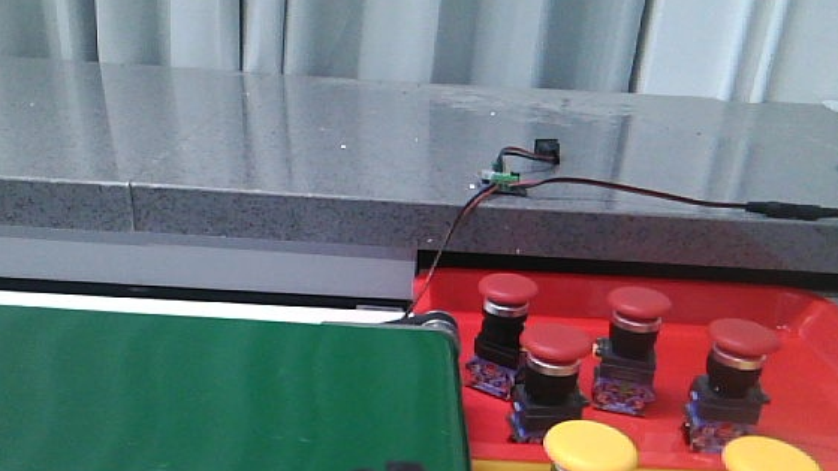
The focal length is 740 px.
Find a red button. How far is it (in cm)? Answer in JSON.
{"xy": [549, 341], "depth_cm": 39.3}
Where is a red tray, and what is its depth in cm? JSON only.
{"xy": [811, 377], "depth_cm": 52.6}
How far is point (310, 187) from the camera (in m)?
0.574
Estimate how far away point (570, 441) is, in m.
0.314
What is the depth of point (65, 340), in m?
0.387
